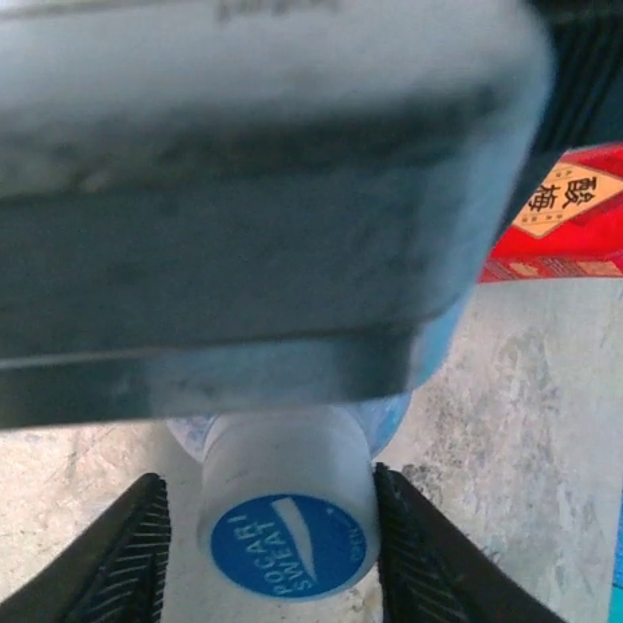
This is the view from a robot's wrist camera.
(1) What distance separates the blue-topped cap at pixel [287, 544] from the camera (inches)?
Solution: Judging by eye, the blue-topped cap at pixel [287, 544] is 3.3 in from the camera.
